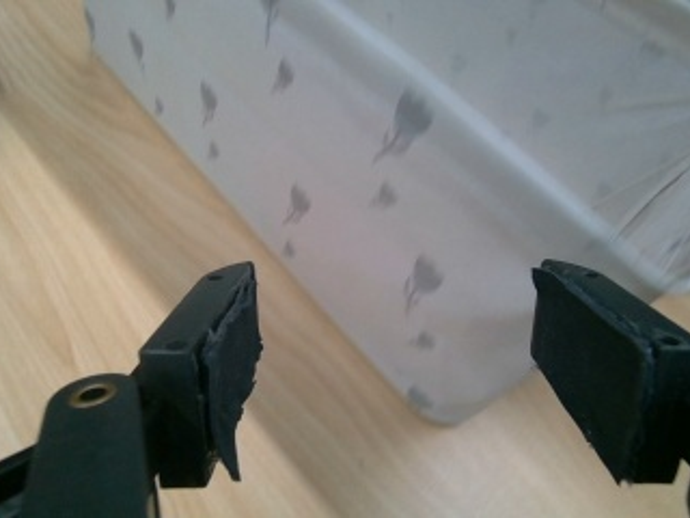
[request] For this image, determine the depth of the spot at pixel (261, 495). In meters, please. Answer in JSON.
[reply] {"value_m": 0.267}
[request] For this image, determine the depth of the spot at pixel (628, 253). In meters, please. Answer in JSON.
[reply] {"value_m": 0.150}
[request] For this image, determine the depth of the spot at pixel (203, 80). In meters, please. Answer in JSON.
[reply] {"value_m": 0.309}
